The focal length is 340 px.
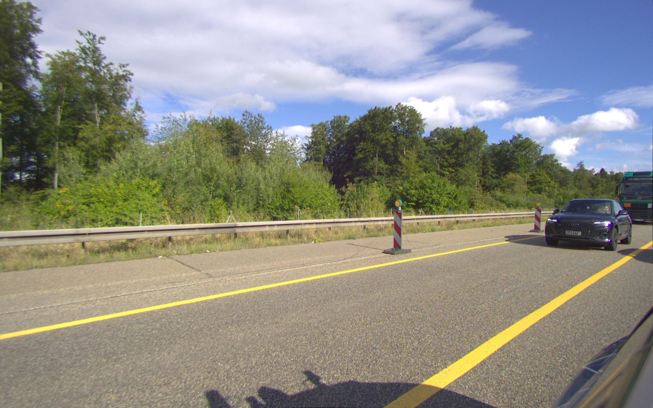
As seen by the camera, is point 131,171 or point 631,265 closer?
point 631,265

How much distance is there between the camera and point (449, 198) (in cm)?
3221

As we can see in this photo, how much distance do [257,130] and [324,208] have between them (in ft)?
118

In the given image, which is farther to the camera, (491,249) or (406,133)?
(406,133)

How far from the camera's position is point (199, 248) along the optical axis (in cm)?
934

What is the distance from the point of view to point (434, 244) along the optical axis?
37.1 feet

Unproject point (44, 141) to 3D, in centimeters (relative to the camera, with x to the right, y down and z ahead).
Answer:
(-4156, -844, 5054)

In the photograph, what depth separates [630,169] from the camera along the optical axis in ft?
88.1

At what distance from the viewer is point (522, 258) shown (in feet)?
28.3

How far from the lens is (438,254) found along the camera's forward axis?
30.2 feet

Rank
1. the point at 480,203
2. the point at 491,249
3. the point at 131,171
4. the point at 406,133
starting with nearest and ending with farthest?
the point at 491,249, the point at 131,171, the point at 480,203, the point at 406,133

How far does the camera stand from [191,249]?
9309 mm

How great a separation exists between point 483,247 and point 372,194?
1922 centimetres

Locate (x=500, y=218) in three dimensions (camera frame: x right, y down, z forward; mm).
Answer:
(12429, 1230, 23589)

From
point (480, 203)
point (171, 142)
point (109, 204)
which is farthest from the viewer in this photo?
point (480, 203)

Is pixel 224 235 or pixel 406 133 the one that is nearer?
pixel 224 235

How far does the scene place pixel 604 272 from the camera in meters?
7.08

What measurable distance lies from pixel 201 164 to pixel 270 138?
96.7 ft

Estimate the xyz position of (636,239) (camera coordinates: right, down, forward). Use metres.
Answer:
(12.49, 1.52, 13.40)

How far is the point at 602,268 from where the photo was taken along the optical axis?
7.59m

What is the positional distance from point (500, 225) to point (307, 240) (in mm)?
13815

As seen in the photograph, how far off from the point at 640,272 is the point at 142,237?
11497mm

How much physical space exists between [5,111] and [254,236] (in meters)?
54.2
